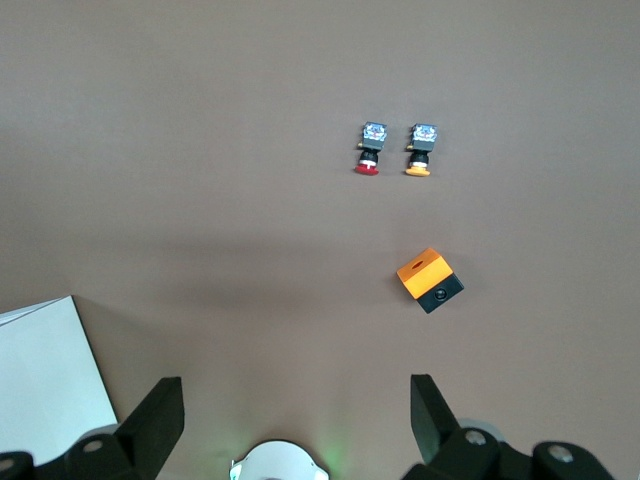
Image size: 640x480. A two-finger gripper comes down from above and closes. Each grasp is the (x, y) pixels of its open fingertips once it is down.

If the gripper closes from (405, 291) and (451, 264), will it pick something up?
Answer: Yes

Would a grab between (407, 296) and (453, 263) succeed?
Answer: Yes

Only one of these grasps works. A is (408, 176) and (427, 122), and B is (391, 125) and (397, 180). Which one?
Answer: A

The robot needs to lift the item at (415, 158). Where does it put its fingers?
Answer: [[402, 147], [435, 152]]

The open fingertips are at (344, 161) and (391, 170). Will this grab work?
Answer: Yes

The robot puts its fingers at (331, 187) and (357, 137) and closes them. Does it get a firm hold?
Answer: No

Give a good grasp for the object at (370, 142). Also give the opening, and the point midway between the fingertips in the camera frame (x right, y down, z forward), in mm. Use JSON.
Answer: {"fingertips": [[354, 145], [387, 151]], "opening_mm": 54, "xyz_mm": [79, -151, 628]}

